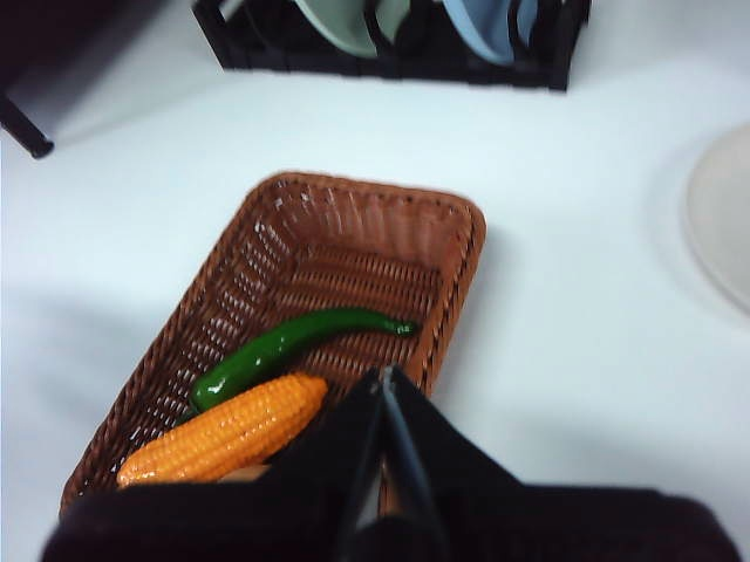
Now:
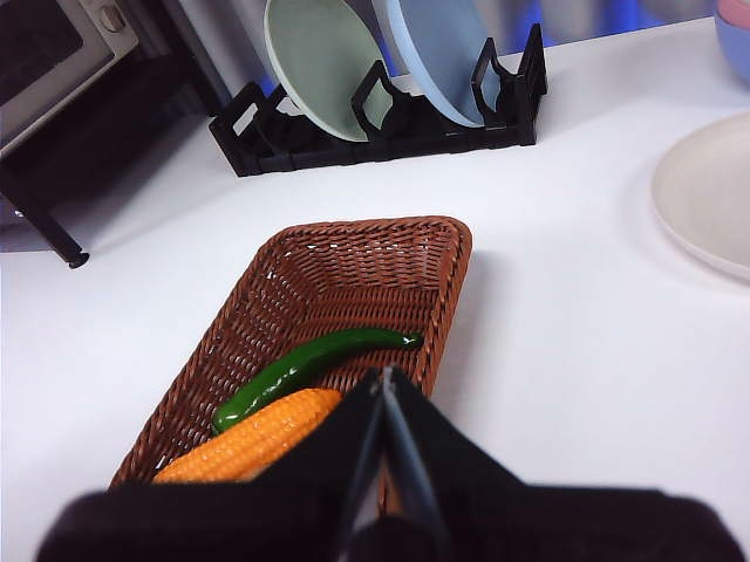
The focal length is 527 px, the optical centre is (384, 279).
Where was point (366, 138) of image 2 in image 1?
[375, 52]
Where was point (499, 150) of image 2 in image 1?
[525, 90]
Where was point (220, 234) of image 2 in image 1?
[202, 145]
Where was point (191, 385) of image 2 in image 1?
[169, 352]
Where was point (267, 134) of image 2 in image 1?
[259, 23]
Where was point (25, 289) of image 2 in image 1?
out of view
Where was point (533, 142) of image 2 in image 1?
[564, 87]
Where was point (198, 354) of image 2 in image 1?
[177, 317]
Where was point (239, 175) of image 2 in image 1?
[224, 66]
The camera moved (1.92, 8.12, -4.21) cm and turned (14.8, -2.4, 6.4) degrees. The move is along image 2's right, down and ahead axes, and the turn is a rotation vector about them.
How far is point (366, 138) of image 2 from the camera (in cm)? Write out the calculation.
Match in image 1: (375, 52)
Lens distortion: small
With the camera's turn undone = (375, 52) rotated by (-14.8, 2.4, -6.4) degrees = (381, 201)
Parallax in y = 201 - 138 = 63 px
Pixels from centre = 201 - 279 = -78 px
Depth = (focal length * move down - pixels from centre * move ahead) / parallax = (527 * 8.12 - (-78) * (-4.21)) / 63 = (4279.24 - 328.38) / 63 = 3950.86 / 63 = 62.7 cm
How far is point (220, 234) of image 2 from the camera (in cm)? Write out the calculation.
Match in image 1: (202, 145)
Lens distortion: small
With the camera's turn undone = (202, 145) rotated by (-14.8, 2.4, -6.4) degrees = (225, 303)
Parallax in y = 303 - 234 = 69 px
Pixels from centre = 303 - 279 = 24 px
Depth = (focal length * move down - pixels from centre * move ahead) / parallax = (527 * 8.12 - 24 * (-4.21)) / 69 = (4279.24 - (-101.04)) / 69 = 4380.28 / 69 = 63.5 cm
